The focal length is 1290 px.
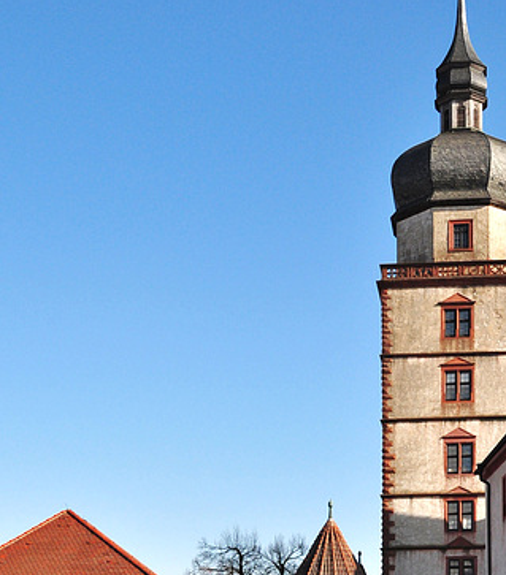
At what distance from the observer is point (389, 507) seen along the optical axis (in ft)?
160

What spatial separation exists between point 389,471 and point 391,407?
2459mm

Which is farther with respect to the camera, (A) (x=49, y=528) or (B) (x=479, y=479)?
(B) (x=479, y=479)

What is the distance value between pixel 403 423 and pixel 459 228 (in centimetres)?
831

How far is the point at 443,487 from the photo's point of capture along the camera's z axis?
160ft

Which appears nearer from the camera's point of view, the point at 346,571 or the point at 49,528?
the point at 49,528

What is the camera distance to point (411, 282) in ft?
167

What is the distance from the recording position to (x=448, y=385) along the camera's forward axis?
49973 mm

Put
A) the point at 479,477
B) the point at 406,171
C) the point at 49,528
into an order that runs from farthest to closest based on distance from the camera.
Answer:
the point at 406,171
the point at 479,477
the point at 49,528

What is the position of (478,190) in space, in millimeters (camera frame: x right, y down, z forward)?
(8977, -3840, 52020)

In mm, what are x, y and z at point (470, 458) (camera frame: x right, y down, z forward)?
(8283, 6527, 49104)

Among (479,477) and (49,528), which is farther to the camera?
(479,477)

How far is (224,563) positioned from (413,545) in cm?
3199

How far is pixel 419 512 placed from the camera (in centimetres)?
4876

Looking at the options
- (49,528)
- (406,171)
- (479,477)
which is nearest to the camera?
(49,528)

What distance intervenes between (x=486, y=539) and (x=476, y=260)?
11484 mm

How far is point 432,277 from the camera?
50.8 m

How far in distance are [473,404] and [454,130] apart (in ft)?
39.5

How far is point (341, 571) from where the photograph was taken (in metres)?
48.9

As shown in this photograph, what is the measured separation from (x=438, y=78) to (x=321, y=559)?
21.4 metres

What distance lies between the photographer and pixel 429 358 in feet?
165

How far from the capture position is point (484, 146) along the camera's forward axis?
52.6m

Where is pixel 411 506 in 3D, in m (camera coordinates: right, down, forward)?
(6.04, 8.32, 48.86)
